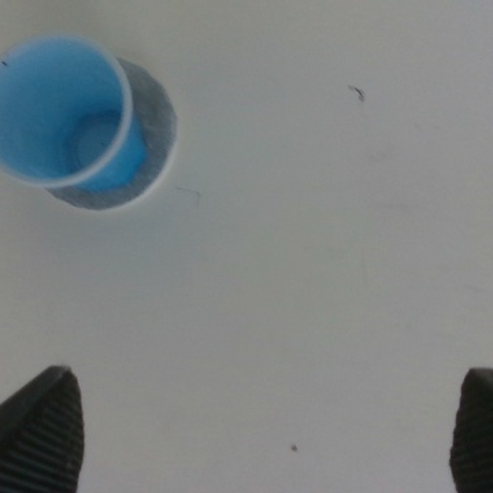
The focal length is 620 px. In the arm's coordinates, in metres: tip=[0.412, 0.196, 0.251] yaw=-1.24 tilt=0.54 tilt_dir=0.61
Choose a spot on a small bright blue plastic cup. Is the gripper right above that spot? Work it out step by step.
Small bright blue plastic cup: pixel (58, 121)
Spot straight below the gripper: (315, 371)
Gap right in the picture ≈ -0.134 m
Gap up in the picture ≈ 0.133 m
Picture right, in the arm's axes = (cos(yaw), sin(yaw)) = (cos(-1.24), sin(-1.24)) = (0.325, -0.946)
Picture up, in the arm's axes = (-sin(yaw), cos(yaw)) = (0.946, 0.325)
Move = gap right × picture right + gap up × picture up = -0.134 × (0.325, -0.946) + 0.133 × (0.946, 0.325) = (0.082, 0.170) m
Goal = tip + move = (0.412, 0.196) + (0.082, 0.170) = (0.494, 0.366) m
Distance to move = √(0.082² + 0.170²) = 0.189 m
Lined up (within 0.02 m)? 0.189 ≥ 0.02, so no
